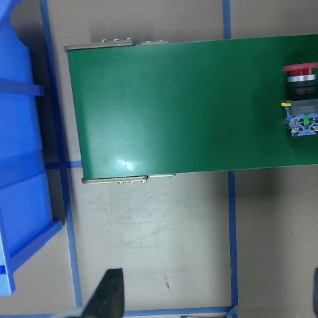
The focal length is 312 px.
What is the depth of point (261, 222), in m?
0.458
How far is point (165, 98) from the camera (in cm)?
36.2
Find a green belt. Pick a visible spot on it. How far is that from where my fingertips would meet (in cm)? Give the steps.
Where the fingertips would meet: pixel (221, 274), depth ≈ 16.0 cm
Green belt: pixel (196, 100), depth ≈ 36.2 cm
Ahead = object depth − fingertip depth = 36.2 − 16.0 = 20.2 cm
Right of the fingertips ≈ -1.4 cm
Down from the fingertips ≈ -13.0 cm
Distance = √(ahead² + right² + down²) = √(20.2² + (-1.4)² + (-13.0)²) = 24.1 cm
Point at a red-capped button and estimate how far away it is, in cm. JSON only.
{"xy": [302, 100], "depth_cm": 34.7}
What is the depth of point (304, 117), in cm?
34.6
